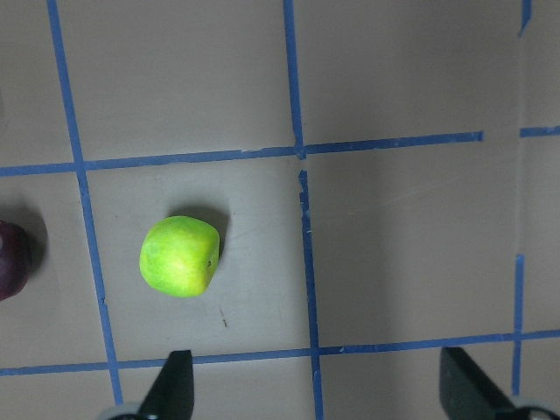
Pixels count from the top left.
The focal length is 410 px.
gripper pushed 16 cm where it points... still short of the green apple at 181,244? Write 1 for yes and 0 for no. 1
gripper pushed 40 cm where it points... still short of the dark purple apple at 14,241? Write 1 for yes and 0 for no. 0
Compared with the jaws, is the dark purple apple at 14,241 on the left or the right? left
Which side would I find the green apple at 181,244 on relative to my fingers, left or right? left
